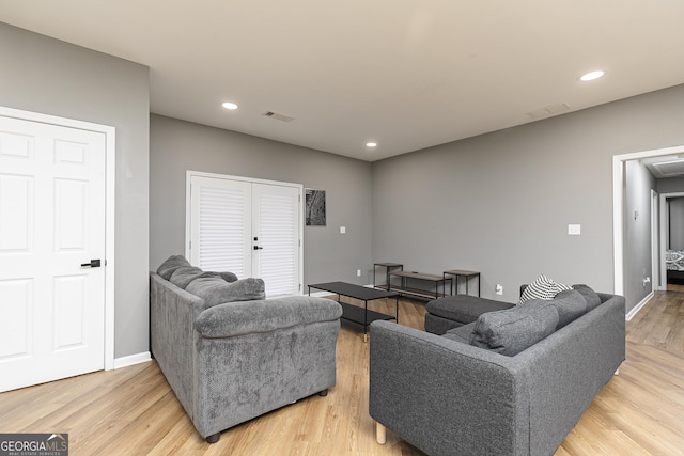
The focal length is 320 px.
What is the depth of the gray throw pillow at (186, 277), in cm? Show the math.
Edges: (174, 284), (195, 266)
Physical span ≈ 22.0 cm
Span in pixels = √((195 - 174)² + (284 - 266)²) = 28 px
Depth = focal length × physical span / span in pixels = 320 × 22.0 / 28 = 251.4 cm
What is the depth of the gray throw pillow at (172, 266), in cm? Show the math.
Edges: (158, 274), (185, 257)
Physical span ≈ 30.7 cm
Span in pixels = √((185 - 158)² + (274 - 257)²) = 32 px
Depth = focal length × physical span / span in pixels = 320 × 30.7 / 32 = 307.0 cm
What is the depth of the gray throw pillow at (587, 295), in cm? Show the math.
Edges: (576, 284), (591, 310)
Physical span ≈ 21.0 cm
Span in pixels = √((591 - 576)² + (310 - 284)²) = 30 px
Depth = focal length × physical span / span in pixels = 320 × 21.0 / 30 = 224.0 cm
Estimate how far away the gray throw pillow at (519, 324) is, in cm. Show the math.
Edges: (469, 341), (559, 314)
Physical span ≈ 41.4 cm
Span in pixels = √((559 - 469)² + (341 - 314)²) = 94 px
Depth = focal length × physical span / span in pixels = 320 × 41.4 / 94 = 140.9 cm
